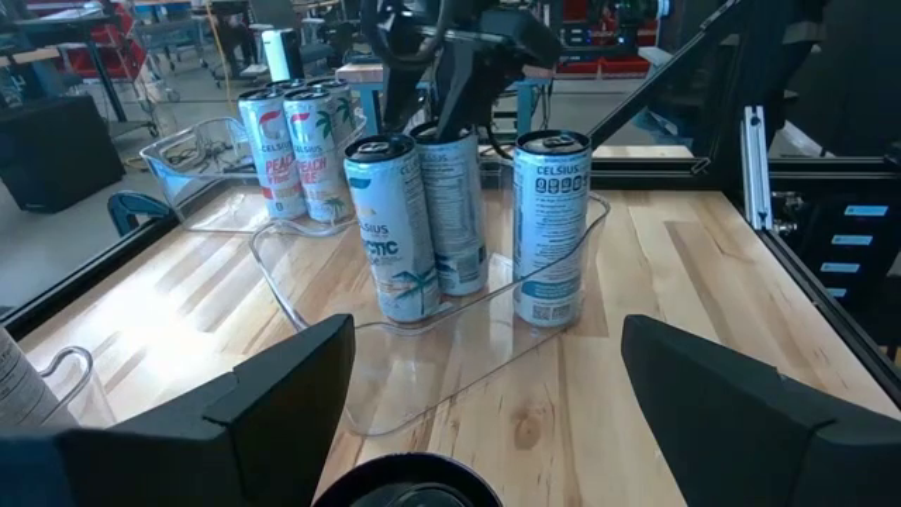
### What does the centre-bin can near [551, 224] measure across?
Approx. 55 millimetres.

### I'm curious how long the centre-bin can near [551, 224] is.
Approx. 164 millimetres.

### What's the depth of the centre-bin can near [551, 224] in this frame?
Approx. 344 millimetres.

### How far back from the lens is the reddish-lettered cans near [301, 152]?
Approx. 548 millimetres.

